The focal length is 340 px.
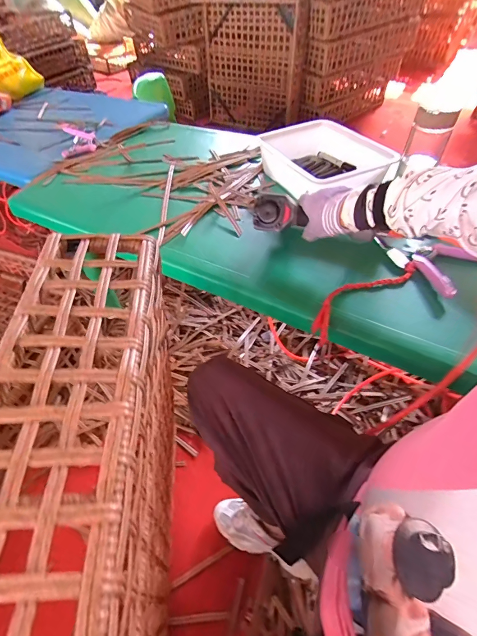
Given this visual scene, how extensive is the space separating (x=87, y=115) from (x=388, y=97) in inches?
75.70

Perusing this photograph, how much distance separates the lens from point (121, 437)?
0.257 meters

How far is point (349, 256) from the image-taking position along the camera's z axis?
601 mm

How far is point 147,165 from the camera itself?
89.2 centimetres

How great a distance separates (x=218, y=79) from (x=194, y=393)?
88.36 inches

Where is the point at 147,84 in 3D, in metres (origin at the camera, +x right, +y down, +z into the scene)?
(-0.364, -0.917, 1.338)

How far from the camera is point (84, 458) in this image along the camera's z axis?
24.0 centimetres

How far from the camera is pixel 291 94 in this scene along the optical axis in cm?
192.6

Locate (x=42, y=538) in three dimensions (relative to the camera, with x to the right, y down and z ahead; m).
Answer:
(-0.126, 0.142, 0.204)

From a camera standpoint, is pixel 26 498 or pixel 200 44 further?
pixel 200 44

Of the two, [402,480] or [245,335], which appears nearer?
[402,480]

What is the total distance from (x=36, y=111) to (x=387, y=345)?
1483mm

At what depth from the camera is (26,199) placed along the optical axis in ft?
2.612

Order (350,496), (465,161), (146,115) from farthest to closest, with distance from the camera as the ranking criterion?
(465,161), (146,115), (350,496)

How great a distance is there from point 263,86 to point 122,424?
225.9 cm

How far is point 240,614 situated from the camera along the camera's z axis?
2.128 feet

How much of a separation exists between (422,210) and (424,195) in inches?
0.64

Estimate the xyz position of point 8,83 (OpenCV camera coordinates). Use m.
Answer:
(-0.899, -0.909, 1.290)

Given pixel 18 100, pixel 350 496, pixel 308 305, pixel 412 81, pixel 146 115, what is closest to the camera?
pixel 350 496

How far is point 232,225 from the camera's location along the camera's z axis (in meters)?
0.691

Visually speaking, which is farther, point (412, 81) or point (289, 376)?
point (412, 81)

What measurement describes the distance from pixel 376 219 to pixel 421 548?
1.245ft

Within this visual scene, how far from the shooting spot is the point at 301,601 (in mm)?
642
